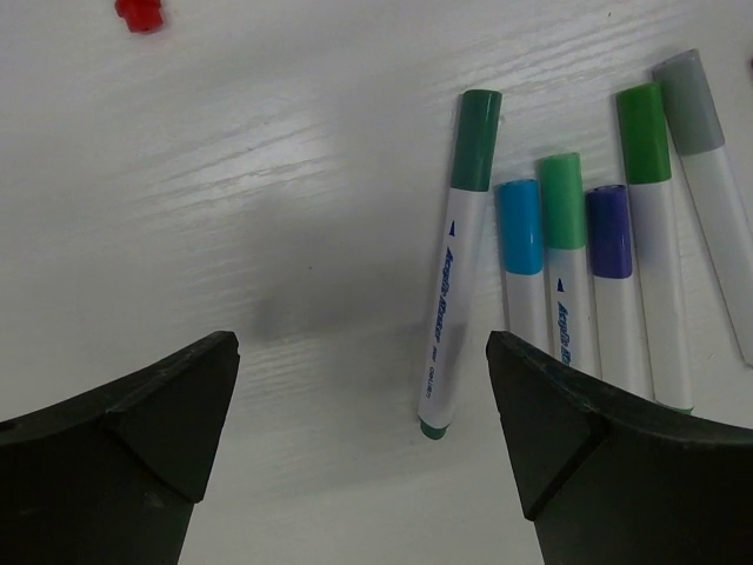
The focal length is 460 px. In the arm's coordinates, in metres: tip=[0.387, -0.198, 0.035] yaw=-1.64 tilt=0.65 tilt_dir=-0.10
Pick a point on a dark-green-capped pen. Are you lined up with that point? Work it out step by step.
Dark-green-capped pen: at (452, 294)
Spot straight below the gripper: (362, 321)
Offset right in the image: about 0.031 m
Offset up in the image: about 0.011 m
Image right, in the arm's axes = (cos(yaw), sin(yaw)) = (cos(-1.64), sin(-1.64)) = (-0.069, -0.998)
Image up, in the arm's axes = (-sin(yaw), cos(yaw)) = (0.998, -0.069)
Move = offset right * image right + offset up * image up = 0.031 * (-0.069, -0.998) + 0.011 * (0.998, -0.069) = (0.009, -0.032) m
New position = tip + move = (0.387, -0.198) + (0.009, -0.032) = (0.396, -0.230) m
Distance to move = sqrt(0.009^2 + (-0.032)^2) = 0.033 m
Lined up (within 0.02 m)? 0.033 >= 0.02, so no
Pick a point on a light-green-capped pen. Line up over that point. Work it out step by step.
Light-green-capped pen: at (567, 308)
Spot straight below the gripper: (362, 321)
Offset right in the image: about 0.072 m
Offset up in the image: about 0.006 m
Image right, in the arm's axes = (cos(yaw), sin(yaw)) = (cos(-1.64), sin(-1.64)) = (-0.069, -0.998)
Image up, in the arm's axes = (-sin(yaw), cos(yaw)) = (0.998, -0.069)
Move = offset right * image right + offset up * image up = 0.072 * (-0.069, -0.998) + 0.006 * (0.998, -0.069) = (0.001, -0.072) m
New position = tip + move = (0.387, -0.198) + (0.001, -0.072) = (0.388, -0.270) m
Distance to move = sqrt(0.001^2 + (-0.072)^2) = 0.072 m
Lined up before the move (within 0.02 m)? 0.072 >= 0.02, so no
